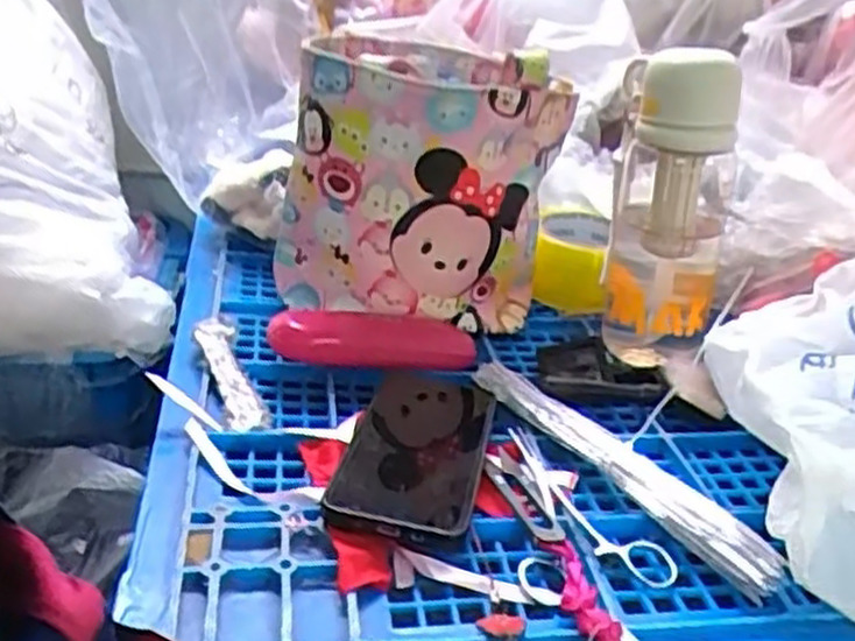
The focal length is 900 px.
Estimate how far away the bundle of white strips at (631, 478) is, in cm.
54.6
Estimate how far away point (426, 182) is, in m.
0.638
